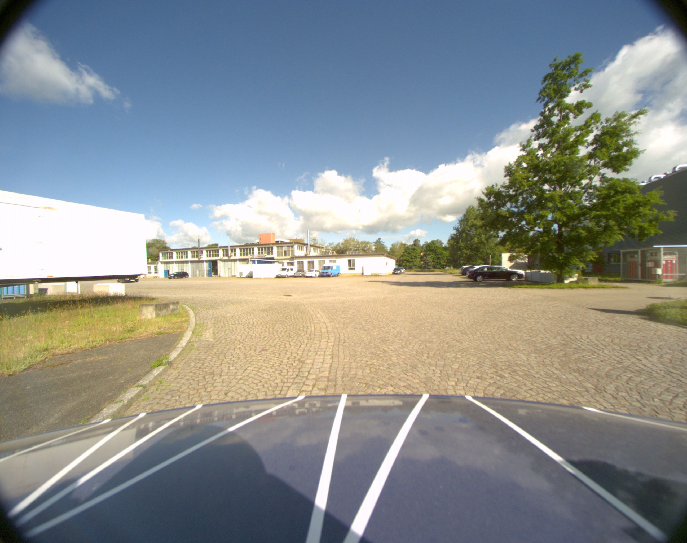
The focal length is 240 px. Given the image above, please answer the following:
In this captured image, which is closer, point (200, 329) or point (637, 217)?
point (200, 329)

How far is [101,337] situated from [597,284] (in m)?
23.2

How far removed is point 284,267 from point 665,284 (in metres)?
43.6

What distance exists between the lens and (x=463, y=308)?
357 inches

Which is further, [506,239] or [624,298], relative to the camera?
[506,239]

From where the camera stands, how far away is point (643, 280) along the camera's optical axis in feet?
51.5

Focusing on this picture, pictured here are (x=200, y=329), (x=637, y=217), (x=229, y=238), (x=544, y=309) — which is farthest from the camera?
(x=229, y=238)

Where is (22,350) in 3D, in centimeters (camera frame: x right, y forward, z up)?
(-636, 475, -149)

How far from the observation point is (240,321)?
8.01m

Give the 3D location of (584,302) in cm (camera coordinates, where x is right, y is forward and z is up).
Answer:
(933, 938, -109)

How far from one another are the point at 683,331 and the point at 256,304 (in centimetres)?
1386

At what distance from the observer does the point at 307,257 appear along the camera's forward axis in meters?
50.6

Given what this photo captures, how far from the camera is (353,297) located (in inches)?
518

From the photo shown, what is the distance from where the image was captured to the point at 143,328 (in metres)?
6.32

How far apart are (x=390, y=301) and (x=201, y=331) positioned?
7.71 m

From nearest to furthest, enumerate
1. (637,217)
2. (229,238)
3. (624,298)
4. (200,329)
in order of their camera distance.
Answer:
(200,329) < (624,298) < (637,217) < (229,238)

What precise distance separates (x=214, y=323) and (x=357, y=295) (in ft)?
26.4

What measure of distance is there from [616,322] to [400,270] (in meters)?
45.2

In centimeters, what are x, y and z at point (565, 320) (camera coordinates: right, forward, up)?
(604, 661, -126)

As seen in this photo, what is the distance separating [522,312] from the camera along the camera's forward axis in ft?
26.1

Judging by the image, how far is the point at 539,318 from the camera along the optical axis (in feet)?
22.8

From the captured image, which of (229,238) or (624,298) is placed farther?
(229,238)

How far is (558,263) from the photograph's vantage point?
14.7 m
